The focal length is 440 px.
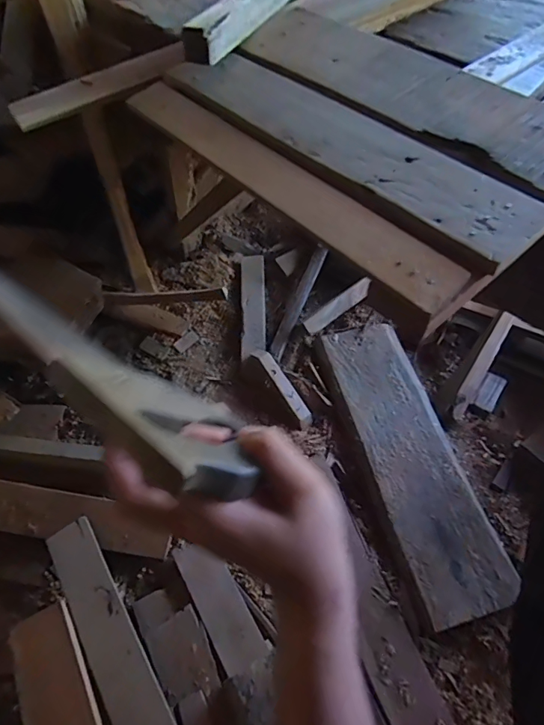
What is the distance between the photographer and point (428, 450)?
1016mm

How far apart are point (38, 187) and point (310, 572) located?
3.895ft

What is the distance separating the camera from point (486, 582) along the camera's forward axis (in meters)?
0.86

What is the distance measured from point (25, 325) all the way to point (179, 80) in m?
0.41

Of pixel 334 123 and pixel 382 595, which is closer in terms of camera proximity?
pixel 334 123

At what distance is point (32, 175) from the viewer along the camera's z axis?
42.43 inches

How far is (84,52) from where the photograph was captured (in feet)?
2.65

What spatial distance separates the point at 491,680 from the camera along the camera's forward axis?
2.698 feet

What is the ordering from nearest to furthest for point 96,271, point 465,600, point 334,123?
point 334,123 → point 465,600 → point 96,271

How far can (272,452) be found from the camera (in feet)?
0.82

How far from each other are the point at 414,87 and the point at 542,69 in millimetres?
215

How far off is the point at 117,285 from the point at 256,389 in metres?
0.53

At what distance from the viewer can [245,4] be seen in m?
0.57

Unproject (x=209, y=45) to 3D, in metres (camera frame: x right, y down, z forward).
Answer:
(-0.073, -0.367, 0.509)

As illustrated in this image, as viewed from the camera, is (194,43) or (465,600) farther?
(465,600)

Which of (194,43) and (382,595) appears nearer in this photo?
(194,43)

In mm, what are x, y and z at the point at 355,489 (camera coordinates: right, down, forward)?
(185, 281, 984)

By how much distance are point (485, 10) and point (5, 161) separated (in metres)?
1.04

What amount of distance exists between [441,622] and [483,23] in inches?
40.71

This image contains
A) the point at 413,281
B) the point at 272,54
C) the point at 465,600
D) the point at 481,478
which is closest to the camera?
the point at 413,281

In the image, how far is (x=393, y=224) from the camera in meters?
0.40

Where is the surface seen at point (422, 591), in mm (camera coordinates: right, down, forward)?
(291, 444, 865)

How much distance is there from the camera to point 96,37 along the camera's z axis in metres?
0.81
